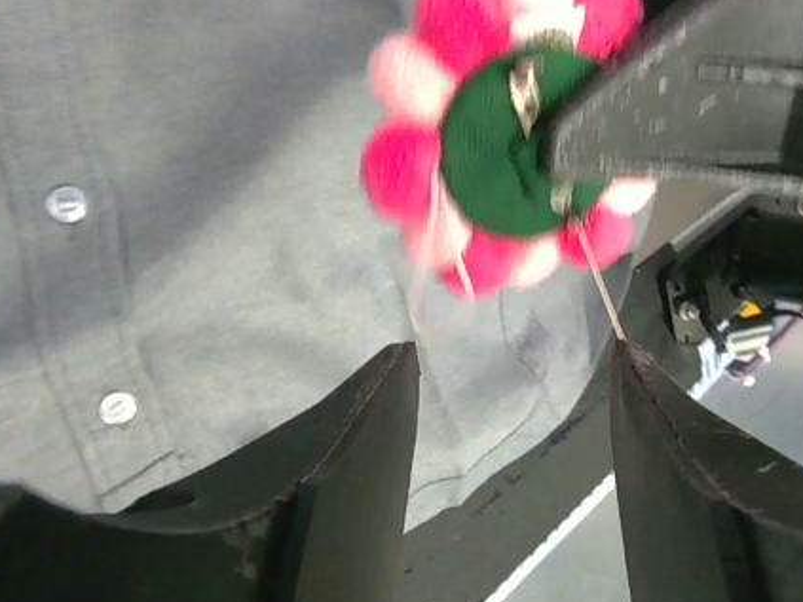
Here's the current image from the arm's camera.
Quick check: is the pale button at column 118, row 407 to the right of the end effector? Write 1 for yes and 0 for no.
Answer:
0
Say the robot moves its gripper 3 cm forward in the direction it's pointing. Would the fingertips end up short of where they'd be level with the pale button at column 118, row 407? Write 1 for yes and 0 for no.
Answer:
1
